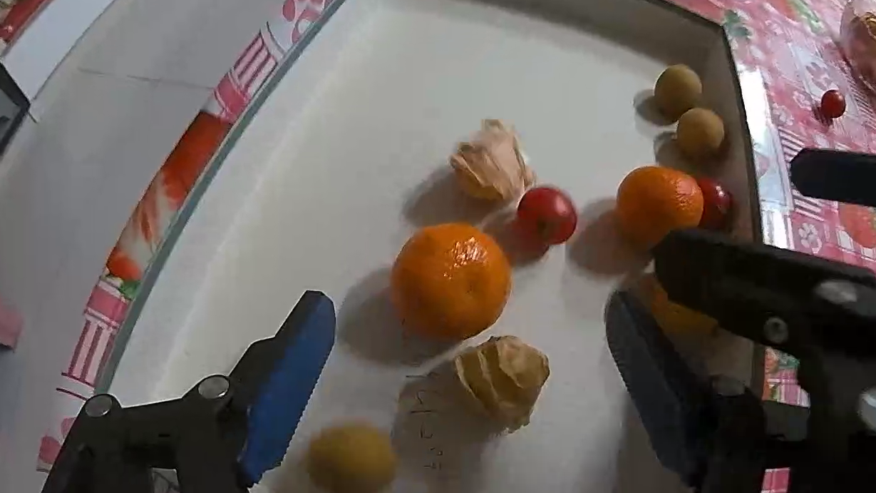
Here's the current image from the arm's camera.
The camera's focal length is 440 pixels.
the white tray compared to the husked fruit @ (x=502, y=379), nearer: the husked fruit
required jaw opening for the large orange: 38 millimetres
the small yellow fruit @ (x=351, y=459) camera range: 109 millimetres
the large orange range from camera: 125 millimetres
